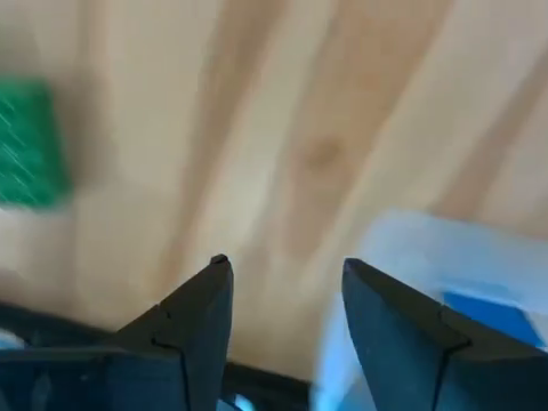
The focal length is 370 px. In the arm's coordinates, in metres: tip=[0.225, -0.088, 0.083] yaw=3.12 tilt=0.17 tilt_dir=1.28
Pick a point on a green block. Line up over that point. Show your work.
Green block: at (5, 114)
Going straight down, the gripper lands at: (284, 162)
Error right in the image: about -0.122 m
Error up in the image: about 0.028 m
Image right, in the arm's axes = (cos(yaw), sin(yaw)) = (cos(3.12), sin(3.12)) = (-1.000, 0.022)
Image up, in the arm's axes = (-sin(yaw), cos(yaw)) = (-0.022, -1.000)
Move = error right * image right + error up * image up = -0.122 * (-1.000, 0.022) + 0.028 * (-0.022, -1.000) = (0.121, -0.031) m
Target = tip + move = (0.225, -0.088) + (0.121, -0.031) = (0.346, -0.119) m
Distance to move = sqrt(0.121^2 + (-0.031)^2) = 0.125 m
Lined up already (within 0.02 m)? 0.125 >= 0.02, so no
